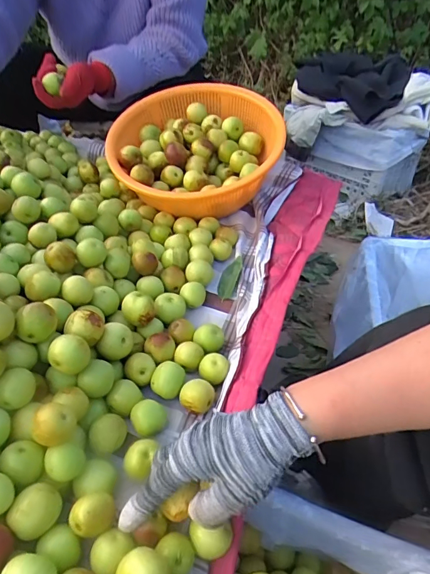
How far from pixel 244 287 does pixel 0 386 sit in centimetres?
28.4

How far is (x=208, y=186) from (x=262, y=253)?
125 millimetres

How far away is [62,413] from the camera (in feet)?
1.101

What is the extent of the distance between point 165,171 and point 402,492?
0.484 meters

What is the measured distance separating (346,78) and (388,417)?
126.9 centimetres

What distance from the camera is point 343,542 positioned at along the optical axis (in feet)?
1.491

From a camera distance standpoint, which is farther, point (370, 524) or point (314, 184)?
point (314, 184)

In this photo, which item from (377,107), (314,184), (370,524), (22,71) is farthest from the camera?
(377,107)

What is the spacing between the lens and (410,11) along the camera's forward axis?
66.77 inches

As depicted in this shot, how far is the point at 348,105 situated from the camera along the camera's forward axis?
131.0cm

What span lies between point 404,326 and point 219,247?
0.822 ft

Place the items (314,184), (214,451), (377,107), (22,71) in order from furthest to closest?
(377,107) → (22,71) → (314,184) → (214,451)

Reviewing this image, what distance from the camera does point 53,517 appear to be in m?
0.317

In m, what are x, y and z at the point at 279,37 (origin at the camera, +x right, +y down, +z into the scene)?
(0.270, -1.043, 1.767)

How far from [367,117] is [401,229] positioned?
0.359 m

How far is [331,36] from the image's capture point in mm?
1717

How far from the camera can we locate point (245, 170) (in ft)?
2.000

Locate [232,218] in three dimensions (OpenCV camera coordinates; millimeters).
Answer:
(27, -102, 627)

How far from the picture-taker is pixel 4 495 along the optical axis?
30.7 cm

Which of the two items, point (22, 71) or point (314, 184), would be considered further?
point (22, 71)

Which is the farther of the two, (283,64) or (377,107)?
(283,64)

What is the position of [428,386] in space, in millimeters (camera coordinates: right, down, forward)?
(149, 69, 294)

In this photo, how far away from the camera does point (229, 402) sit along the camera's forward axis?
0.397 m
